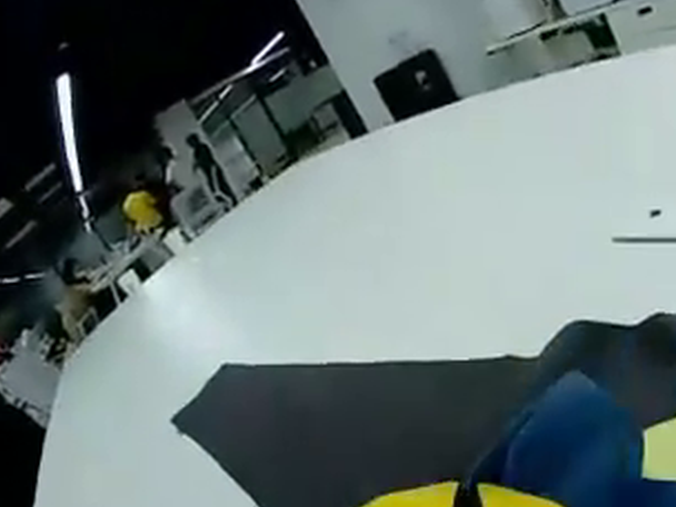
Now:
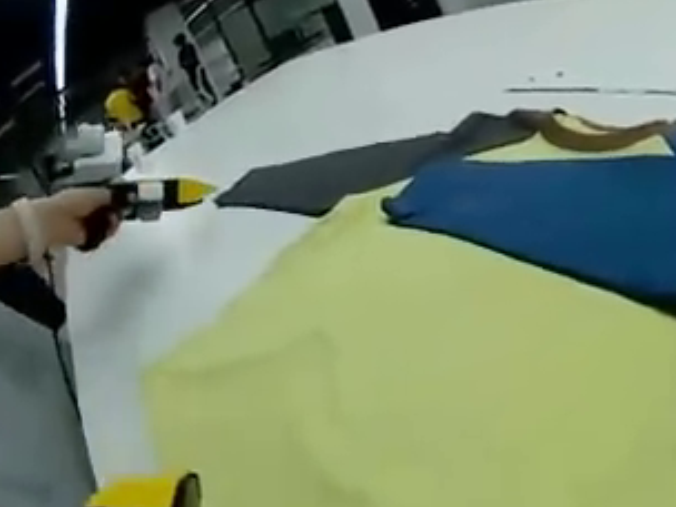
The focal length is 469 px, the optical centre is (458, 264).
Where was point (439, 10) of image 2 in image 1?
[454, 92]
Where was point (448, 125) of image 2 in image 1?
[530, 341]
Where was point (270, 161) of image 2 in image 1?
[254, 357]
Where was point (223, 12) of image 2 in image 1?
[236, 109]
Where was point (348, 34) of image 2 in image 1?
[361, 126]
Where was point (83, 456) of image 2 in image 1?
out of view
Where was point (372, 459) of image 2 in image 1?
out of view
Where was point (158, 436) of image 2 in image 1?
out of view
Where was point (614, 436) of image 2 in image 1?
out of view
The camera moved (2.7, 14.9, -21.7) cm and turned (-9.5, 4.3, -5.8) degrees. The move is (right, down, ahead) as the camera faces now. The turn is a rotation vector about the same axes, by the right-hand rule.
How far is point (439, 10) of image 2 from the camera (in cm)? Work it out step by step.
Match in image 1: (454, 92)
Lens distortion: too large to triangulate
Depth: about 251.1 cm
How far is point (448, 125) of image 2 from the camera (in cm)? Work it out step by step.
Match in image 1: (530, 341)
Lens distortion: small
Corrected for the turn = (530, 341) rotated by (9.5, -4.3, 5.8) degrees = (489, 267)
Parallax in y = 267 - 125 = 142 px
Pixels from centre = 267 - 264 = 3 px
Depth = (focal length * move down - pixels from centre * move ahead) / parallax = (469 * 14.9 - 3 * (-21.7)) / 142 = (6988.1 - (-65.1)) / 142 = 7053.2 / 142 = 49.7 cm
